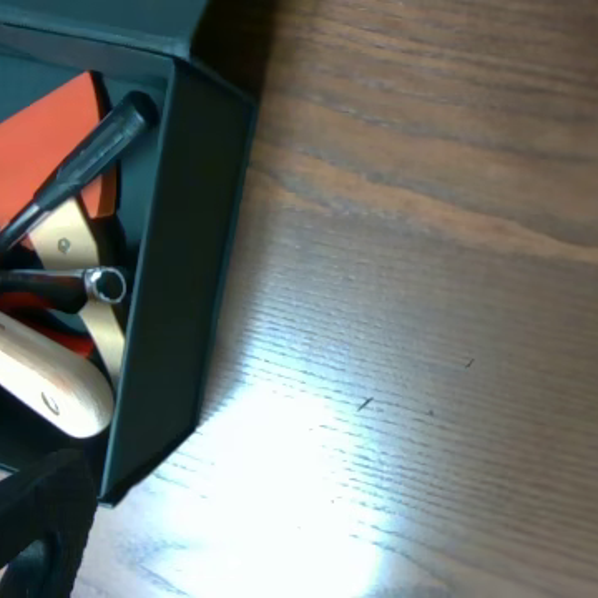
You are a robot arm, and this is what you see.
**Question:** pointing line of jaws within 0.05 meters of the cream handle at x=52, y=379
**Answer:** No

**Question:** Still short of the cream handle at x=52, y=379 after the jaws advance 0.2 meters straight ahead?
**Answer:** No

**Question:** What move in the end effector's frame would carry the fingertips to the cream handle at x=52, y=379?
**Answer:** 0.117 meters left, then 0.048 meters down, then 0.109 meters forward

